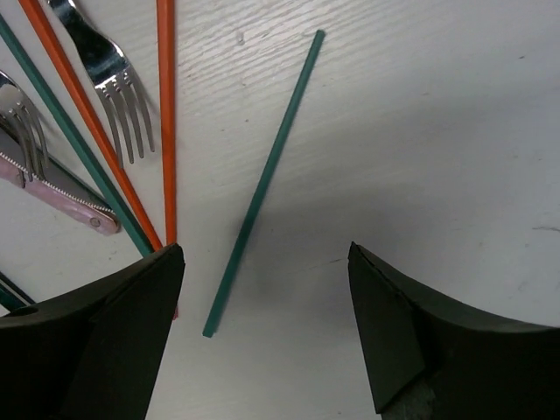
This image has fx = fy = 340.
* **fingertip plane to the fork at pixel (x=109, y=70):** 0.087 meters.
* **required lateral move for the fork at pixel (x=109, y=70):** Left.
